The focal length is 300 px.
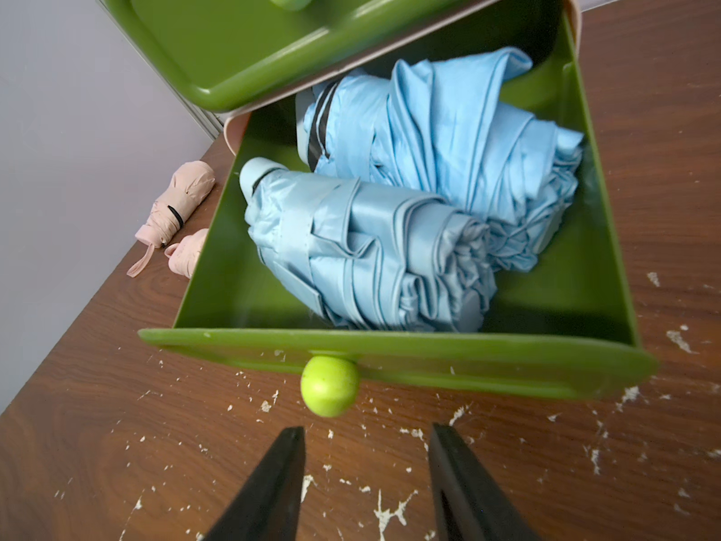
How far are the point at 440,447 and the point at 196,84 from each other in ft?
0.606

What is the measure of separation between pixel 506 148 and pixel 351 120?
7.1 cm

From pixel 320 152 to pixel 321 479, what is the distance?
0.621 feet

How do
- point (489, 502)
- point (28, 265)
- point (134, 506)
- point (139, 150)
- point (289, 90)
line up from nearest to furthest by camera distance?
point (489, 502), point (289, 90), point (134, 506), point (28, 265), point (139, 150)

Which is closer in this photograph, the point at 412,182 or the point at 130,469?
the point at 412,182

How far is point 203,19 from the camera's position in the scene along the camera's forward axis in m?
0.127

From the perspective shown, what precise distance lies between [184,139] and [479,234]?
774mm

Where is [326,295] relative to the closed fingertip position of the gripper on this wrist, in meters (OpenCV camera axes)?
(-0.012, -0.041, 0.031)

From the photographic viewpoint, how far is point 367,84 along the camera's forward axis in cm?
14.7

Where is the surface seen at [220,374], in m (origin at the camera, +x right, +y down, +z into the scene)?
(-0.134, 0.093, 0.284)

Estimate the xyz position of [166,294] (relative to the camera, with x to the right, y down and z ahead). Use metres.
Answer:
(-0.272, 0.031, 0.413)

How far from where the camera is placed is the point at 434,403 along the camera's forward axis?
0.638ft

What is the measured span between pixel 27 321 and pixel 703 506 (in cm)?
75.1

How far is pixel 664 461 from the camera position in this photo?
14.1 cm

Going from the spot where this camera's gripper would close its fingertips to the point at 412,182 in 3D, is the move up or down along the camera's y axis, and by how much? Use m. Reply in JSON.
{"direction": "up", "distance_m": 0.085}

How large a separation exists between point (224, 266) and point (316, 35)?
0.448 ft

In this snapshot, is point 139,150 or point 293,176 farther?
point 139,150

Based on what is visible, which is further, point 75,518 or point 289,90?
point 75,518

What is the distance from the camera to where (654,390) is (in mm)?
155

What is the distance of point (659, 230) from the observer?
194 millimetres

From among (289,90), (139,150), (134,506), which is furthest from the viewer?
(139,150)

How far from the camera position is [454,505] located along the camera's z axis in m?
0.074

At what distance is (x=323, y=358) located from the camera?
0.118m

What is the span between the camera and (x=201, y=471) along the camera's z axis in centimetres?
23.6

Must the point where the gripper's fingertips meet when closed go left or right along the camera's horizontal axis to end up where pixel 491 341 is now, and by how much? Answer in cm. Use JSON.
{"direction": "right", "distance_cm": 4.0}

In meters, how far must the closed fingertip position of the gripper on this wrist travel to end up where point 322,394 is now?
0.023

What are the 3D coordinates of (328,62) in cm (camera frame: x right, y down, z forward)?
(-1.4, -8.6, 13.3)
